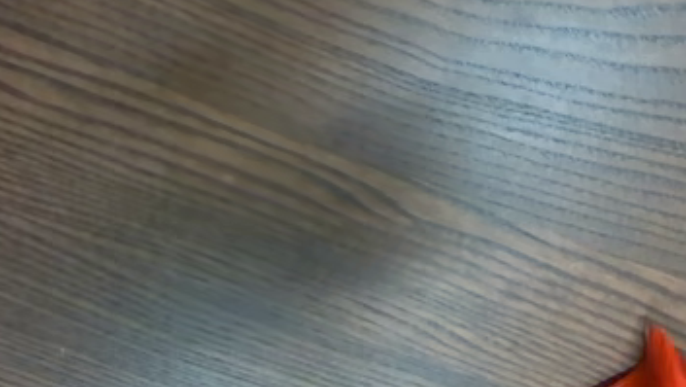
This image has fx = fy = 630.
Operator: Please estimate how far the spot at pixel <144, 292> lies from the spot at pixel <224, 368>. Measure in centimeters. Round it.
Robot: 5 centimetres
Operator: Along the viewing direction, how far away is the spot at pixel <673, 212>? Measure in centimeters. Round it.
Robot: 26 centimetres
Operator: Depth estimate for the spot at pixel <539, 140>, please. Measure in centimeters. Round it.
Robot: 25 centimetres
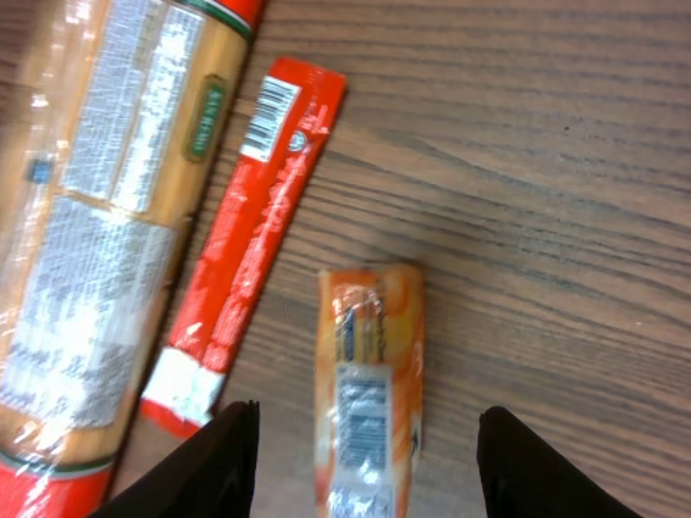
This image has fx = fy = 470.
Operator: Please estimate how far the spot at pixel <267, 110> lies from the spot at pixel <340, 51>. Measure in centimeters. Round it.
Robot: 4 centimetres
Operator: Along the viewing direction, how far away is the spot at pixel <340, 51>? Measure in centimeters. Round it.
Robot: 19 centimetres
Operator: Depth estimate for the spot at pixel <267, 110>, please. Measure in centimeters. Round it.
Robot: 18 centimetres
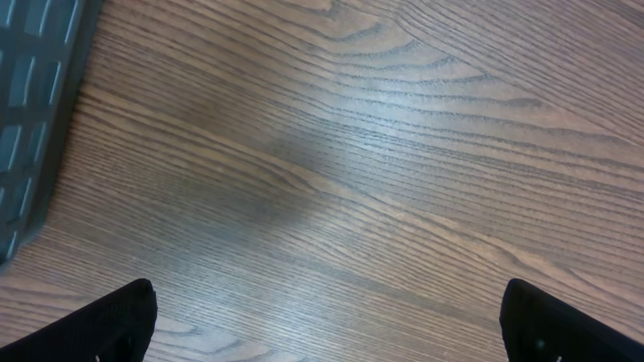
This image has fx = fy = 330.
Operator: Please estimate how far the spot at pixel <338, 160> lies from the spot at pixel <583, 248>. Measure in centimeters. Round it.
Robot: 24 centimetres
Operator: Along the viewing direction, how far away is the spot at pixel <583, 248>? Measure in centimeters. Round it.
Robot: 30 centimetres
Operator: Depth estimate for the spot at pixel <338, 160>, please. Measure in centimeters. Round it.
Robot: 26 centimetres
